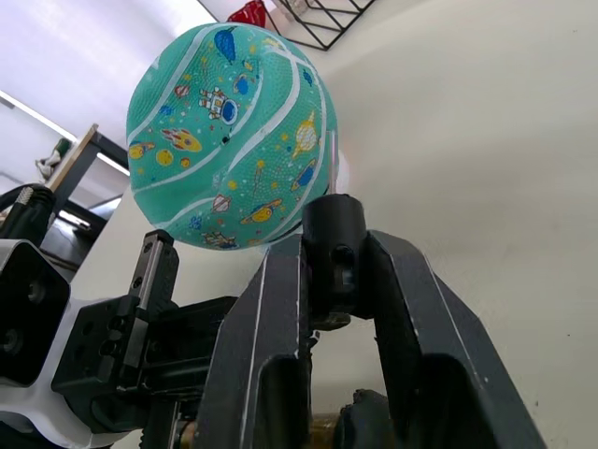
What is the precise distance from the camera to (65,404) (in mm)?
141

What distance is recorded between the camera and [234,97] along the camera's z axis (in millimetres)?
246

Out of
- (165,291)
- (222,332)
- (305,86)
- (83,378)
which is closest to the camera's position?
(222,332)

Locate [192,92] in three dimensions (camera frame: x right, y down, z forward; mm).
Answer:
(-73, -90, 254)

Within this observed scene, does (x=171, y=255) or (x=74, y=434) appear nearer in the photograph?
(x=74, y=434)

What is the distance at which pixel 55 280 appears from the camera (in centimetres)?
13.8

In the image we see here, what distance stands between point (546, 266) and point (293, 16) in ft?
1.832

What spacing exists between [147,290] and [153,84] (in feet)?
0.528

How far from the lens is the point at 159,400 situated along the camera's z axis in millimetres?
153

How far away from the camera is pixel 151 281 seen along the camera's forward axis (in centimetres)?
16.7

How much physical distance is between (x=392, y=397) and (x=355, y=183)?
0.731 feet

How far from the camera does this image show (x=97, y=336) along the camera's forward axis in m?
0.144

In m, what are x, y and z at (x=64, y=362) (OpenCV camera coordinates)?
(-0.090, 0.054, 0.141)

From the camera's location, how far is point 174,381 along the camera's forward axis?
0.468 ft

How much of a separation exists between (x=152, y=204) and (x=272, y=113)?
0.363ft

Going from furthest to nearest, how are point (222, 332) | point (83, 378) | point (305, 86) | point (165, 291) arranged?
point (305, 86)
point (165, 291)
point (83, 378)
point (222, 332)

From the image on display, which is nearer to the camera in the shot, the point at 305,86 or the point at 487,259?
the point at 487,259

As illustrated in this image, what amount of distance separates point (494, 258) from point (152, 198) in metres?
0.224

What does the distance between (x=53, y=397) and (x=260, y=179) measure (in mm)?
150

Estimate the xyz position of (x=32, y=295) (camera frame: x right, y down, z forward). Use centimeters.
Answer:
(-9.5, 2.6, 13.0)

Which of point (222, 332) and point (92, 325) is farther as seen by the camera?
point (92, 325)

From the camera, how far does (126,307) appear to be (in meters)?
0.149

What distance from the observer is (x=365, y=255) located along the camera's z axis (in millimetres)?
96
